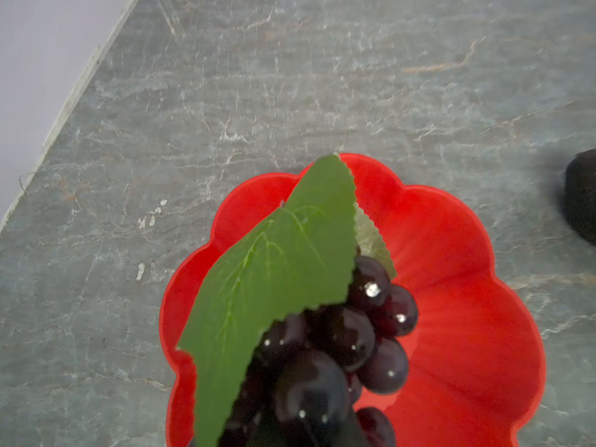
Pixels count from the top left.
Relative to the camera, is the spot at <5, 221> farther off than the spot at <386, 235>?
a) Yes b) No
a) Yes
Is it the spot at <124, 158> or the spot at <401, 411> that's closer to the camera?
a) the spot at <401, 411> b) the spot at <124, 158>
a) the spot at <401, 411>
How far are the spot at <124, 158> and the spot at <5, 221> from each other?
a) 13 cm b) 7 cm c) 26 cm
a) 13 cm
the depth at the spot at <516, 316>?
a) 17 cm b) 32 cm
a) 17 cm
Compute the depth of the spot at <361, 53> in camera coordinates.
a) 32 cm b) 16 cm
a) 32 cm
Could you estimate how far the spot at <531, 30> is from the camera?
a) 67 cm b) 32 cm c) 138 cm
b) 32 cm
